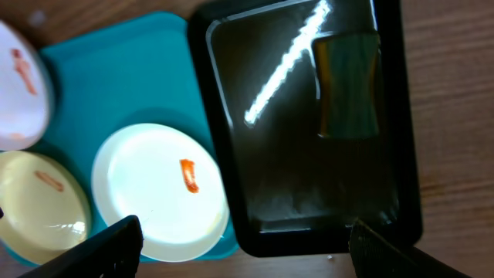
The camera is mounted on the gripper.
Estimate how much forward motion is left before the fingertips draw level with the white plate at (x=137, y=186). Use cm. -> That'd be 20.6 centimetres.
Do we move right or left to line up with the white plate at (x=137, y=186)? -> My answer: left.
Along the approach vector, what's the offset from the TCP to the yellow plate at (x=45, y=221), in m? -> Close to 0.227 metres.
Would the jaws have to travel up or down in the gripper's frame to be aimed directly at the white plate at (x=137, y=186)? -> Go down.
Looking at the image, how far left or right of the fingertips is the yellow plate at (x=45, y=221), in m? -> Probably 0.316 metres to the left.
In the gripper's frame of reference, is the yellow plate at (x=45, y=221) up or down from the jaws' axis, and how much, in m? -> The gripper should go 0.211 metres down.
